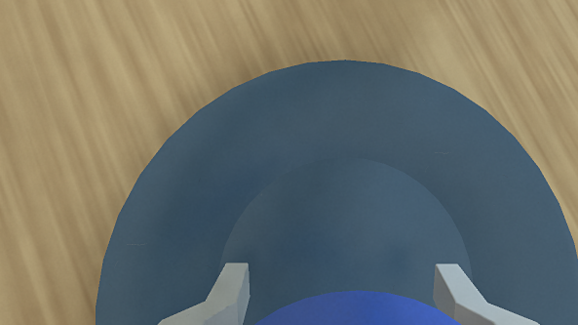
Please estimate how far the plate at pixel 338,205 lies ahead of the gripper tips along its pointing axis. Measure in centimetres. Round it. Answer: 3 cm more.
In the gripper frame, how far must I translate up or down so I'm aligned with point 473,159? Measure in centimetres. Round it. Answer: That's 4 cm up, gripper frame.
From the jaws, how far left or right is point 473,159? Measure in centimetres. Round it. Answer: 6 cm right, roughly.
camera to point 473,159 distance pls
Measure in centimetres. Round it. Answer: It's 18 cm away.
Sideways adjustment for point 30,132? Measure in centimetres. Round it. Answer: Just about 14 cm left.
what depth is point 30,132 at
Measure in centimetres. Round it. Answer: Roughly 18 cm from the viewpoint.
